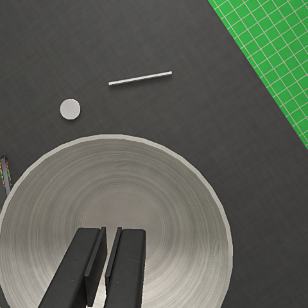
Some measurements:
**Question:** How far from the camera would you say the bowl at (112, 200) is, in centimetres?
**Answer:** 23.1

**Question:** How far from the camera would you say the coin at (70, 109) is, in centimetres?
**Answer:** 23.1

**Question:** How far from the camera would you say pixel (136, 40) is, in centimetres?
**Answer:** 22.8

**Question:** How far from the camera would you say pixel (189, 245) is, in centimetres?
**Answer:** 21.7

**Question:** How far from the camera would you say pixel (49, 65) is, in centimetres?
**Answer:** 23.2

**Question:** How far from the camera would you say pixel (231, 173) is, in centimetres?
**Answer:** 23.0

